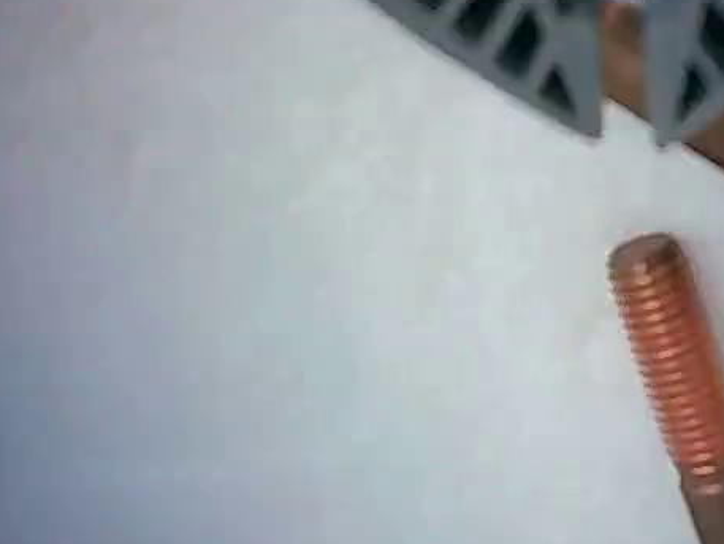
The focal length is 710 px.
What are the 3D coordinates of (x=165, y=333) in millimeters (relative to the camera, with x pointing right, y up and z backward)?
(-50, -16, -184)

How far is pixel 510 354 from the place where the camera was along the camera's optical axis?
0.18 meters

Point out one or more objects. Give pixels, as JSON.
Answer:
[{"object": "threaded bolt", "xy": [680, 376]}]

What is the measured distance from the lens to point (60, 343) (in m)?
0.18

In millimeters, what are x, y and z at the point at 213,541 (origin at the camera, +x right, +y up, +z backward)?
(-35, -63, -169)

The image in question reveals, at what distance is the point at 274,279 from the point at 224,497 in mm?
55

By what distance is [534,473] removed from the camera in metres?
0.17

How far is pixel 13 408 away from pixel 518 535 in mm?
126

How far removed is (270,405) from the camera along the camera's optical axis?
6.97 inches

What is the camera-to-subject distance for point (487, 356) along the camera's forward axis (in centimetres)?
17.9

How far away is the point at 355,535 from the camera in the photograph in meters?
0.17

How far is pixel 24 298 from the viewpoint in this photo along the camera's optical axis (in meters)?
0.19

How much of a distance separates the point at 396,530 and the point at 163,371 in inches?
2.72

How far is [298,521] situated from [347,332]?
0.05 meters

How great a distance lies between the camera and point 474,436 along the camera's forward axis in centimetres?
17.2
